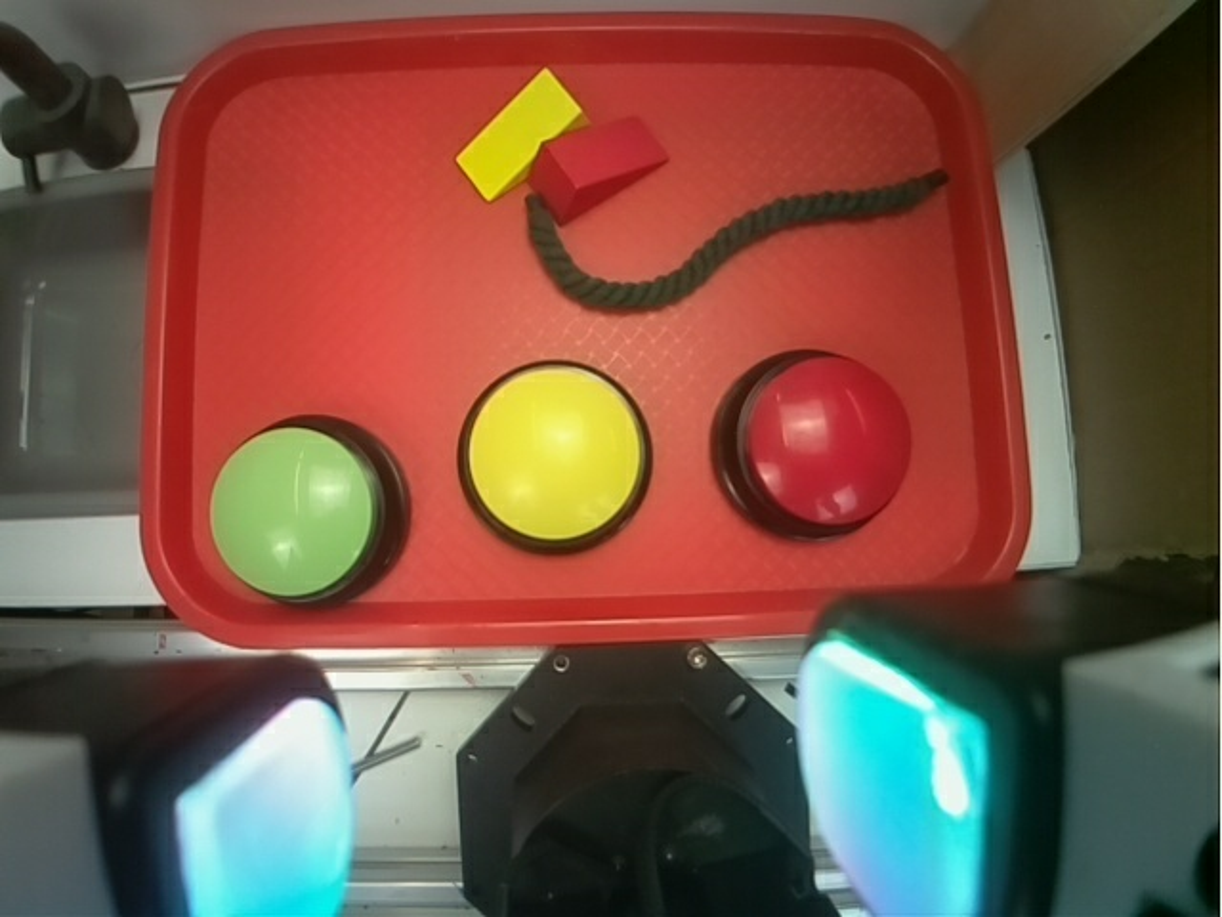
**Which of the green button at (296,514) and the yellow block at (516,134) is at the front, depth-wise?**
I'd say the green button.

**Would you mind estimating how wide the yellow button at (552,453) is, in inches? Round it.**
Around 3in, I'd say.

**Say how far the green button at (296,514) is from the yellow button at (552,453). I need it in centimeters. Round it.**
I get 11cm.

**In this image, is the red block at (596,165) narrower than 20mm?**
no

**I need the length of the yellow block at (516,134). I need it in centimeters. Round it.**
Looks like 6cm.

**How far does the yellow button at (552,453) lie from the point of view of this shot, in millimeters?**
259mm from the camera.

